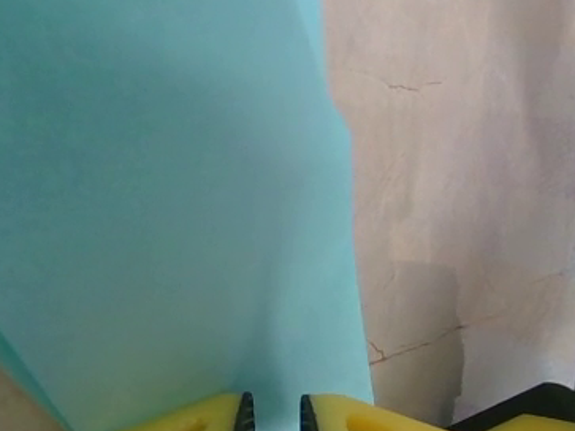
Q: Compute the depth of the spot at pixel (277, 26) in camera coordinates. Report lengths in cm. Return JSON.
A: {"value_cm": 8.3}
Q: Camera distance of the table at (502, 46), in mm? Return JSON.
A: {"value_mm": 131}
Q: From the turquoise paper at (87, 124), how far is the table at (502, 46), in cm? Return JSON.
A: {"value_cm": 9.7}
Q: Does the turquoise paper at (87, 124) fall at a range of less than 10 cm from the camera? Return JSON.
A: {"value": true}
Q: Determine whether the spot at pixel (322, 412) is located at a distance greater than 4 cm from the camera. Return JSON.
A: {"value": true}
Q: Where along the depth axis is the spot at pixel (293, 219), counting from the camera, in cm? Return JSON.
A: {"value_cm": 9.5}
